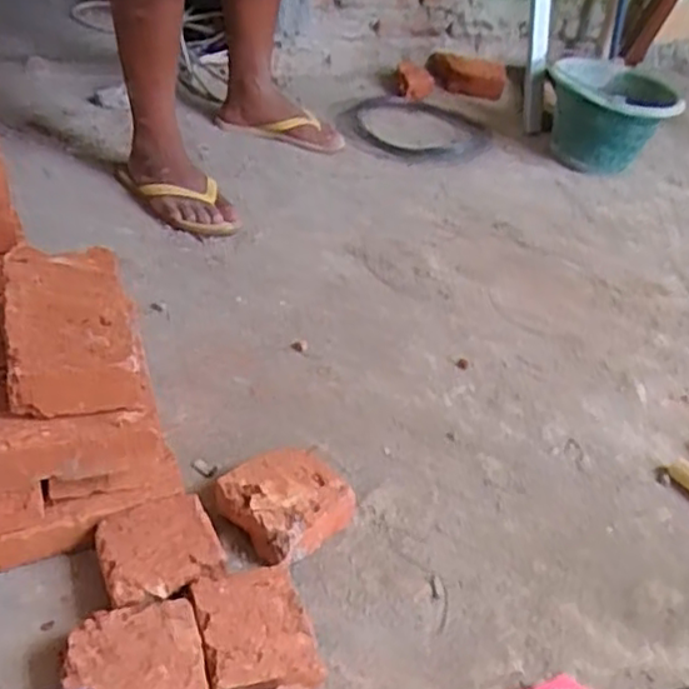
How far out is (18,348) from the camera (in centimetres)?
63.5

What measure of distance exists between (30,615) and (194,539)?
0.502ft

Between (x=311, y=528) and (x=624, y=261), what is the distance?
73.8cm

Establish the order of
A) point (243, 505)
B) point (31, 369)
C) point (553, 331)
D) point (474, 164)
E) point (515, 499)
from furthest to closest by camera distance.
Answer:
point (474, 164) > point (553, 331) > point (515, 499) > point (243, 505) > point (31, 369)

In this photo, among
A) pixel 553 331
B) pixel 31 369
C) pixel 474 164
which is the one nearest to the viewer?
pixel 31 369

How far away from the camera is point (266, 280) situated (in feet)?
3.55

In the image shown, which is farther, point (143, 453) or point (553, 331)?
point (553, 331)

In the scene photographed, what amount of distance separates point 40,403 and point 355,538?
0.34m

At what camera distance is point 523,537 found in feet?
2.67

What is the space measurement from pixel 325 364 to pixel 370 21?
32.79 inches

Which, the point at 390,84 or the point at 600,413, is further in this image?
the point at 390,84

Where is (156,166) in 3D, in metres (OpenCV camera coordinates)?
(-0.277, -0.261, 1.169)

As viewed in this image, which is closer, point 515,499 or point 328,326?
point 515,499

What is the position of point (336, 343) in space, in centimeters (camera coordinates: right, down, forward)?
(-1.0, -0.1, 100.3)

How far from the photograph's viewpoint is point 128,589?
65.4cm

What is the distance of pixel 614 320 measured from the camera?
43.65 inches

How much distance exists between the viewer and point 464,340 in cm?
102.4

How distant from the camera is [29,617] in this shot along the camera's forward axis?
672 millimetres

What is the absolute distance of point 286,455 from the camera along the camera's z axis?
0.79m

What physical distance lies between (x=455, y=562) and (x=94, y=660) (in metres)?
0.36

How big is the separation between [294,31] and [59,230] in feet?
2.01

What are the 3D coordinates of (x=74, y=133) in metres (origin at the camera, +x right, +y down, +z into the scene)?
(-0.470, -0.367, 1.378)

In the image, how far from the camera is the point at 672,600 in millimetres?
769
